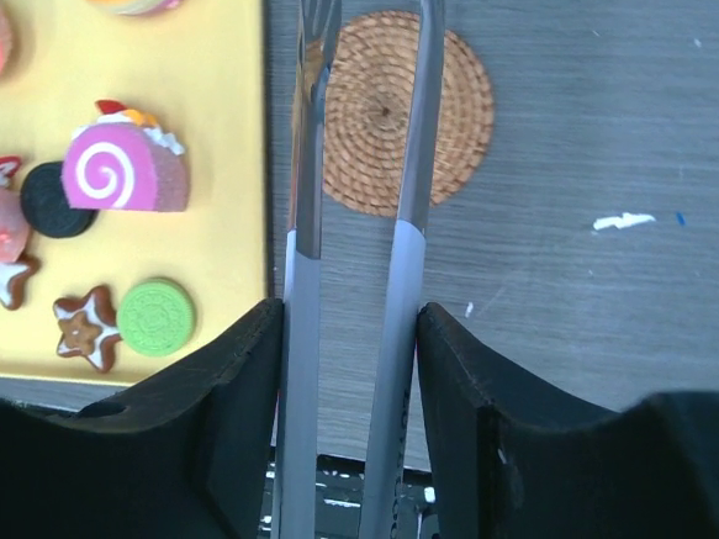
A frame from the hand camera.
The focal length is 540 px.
Would cropping away the right half of this picture keep the green disc cookie at (156, 311) in view?
yes
Would the test x > width / 2 evaluate to true for the green disc cookie at (156, 311)?
no
